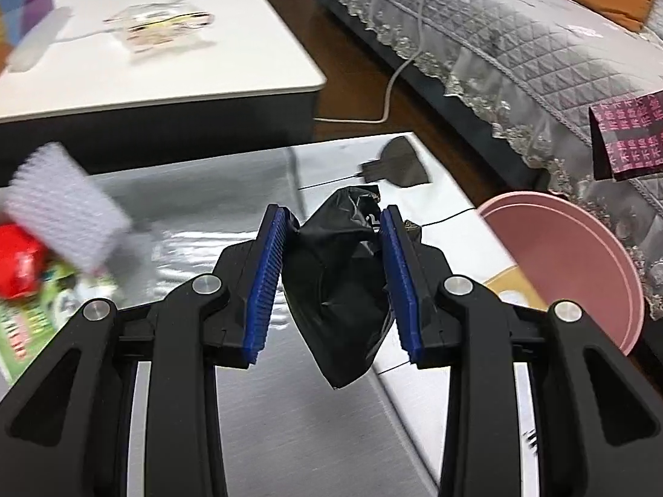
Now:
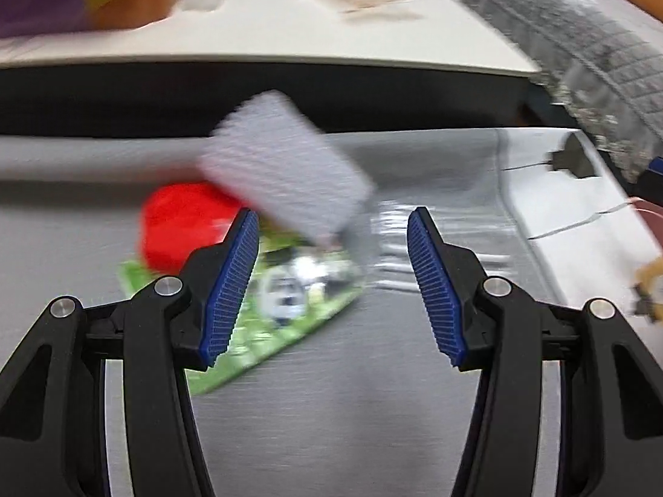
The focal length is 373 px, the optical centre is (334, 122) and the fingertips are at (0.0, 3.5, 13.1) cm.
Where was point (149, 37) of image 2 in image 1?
out of view
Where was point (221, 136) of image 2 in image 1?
[14, 185]
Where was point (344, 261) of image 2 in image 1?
[111, 285]
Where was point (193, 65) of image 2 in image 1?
[1, 126]
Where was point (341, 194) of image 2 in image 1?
[93, 230]
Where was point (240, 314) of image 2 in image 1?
[40, 330]
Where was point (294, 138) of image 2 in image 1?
[62, 183]
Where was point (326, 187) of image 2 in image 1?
[82, 224]
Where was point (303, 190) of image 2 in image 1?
[66, 227]
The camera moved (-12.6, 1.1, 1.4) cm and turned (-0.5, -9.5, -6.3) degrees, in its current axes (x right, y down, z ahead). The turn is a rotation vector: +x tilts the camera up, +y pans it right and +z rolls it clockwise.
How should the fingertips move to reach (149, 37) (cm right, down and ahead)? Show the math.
In image 1: out of view, so can't triangulate
Estimated depth ≈ 22.4 cm
Right of the camera ≈ -12.4 cm
Down from the camera ≈ -5.7 cm
Offset = (right, down, depth) - fingertips = (-12.4, -5.7, 22.4) - (0.0, 3.5, 13.1) = (-12.4, -9.2, 9.3) cm
Would the fingertips close on that exact spot? no
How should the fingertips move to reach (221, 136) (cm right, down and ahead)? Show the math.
In image 1: (14, 185)
Lens distortion: too large to triangulate
Estimated depth ≈ 20.2 cm
Right of the camera ≈ -6.3 cm
Down from the camera ≈ 0.8 cm
Offset = (right, down, depth) - fingertips = (-6.3, 0.8, 20.2) - (0.0, 3.5, 13.1) = (-6.3, -2.7, 7.1) cm
Would the fingertips close on that exact spot? no
